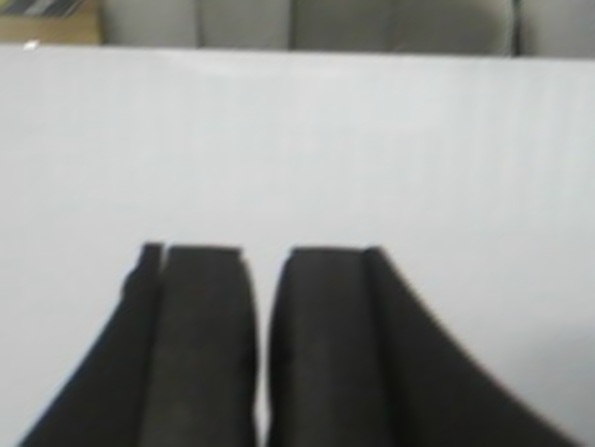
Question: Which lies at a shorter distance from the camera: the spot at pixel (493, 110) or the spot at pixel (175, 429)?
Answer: the spot at pixel (175, 429)

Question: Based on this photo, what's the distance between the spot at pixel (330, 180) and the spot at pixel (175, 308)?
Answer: approx. 52.8 cm

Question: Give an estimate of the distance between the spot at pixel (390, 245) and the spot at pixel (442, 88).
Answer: approx. 29.5 cm

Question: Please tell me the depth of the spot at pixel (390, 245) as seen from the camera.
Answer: approx. 55.3 cm

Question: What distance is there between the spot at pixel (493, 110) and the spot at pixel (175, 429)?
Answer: approx. 70.3 cm

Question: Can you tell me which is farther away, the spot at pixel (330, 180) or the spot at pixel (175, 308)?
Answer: the spot at pixel (330, 180)

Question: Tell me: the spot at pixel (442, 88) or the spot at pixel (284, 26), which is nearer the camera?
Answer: the spot at pixel (442, 88)

